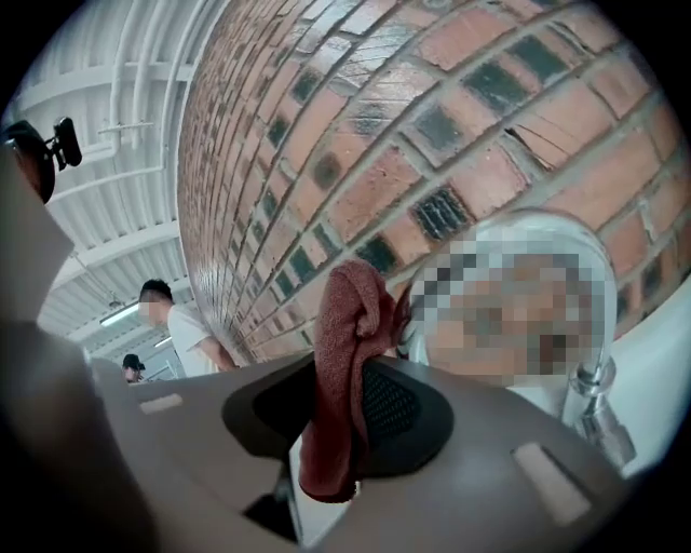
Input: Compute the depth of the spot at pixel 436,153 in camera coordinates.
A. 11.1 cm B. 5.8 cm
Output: A
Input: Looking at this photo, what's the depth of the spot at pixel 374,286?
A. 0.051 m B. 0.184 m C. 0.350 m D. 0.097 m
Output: D
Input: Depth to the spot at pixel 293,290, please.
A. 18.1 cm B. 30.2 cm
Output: B
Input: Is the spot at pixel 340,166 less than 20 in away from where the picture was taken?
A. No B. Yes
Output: B
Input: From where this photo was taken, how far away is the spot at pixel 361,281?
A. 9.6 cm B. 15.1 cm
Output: A
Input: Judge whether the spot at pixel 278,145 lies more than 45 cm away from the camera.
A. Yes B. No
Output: B
